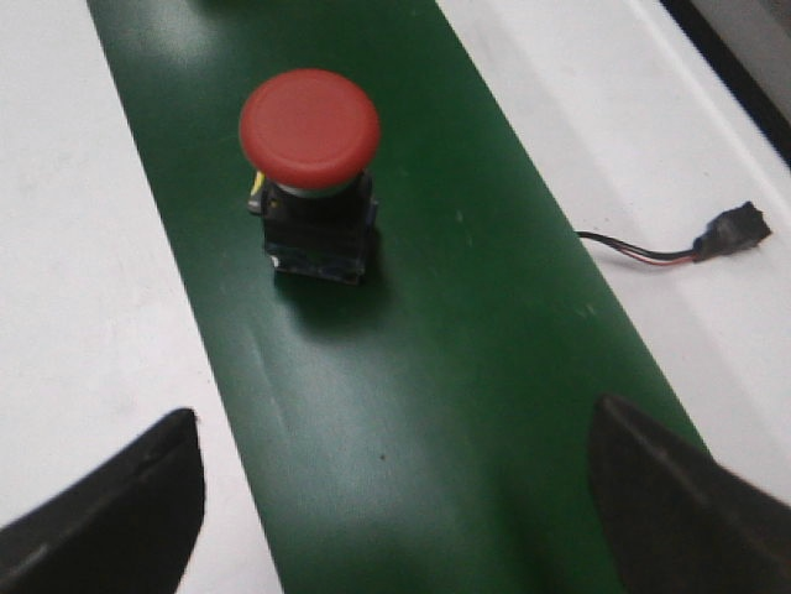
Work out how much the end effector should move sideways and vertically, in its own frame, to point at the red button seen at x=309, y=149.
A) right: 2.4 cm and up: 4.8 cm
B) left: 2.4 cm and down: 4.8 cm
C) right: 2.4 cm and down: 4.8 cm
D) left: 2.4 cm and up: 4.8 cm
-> D)
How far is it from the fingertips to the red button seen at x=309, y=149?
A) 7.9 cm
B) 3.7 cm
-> A)
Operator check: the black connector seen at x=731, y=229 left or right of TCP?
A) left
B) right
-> B)
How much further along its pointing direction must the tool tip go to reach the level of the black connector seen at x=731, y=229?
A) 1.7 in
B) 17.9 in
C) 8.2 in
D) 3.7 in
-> C)
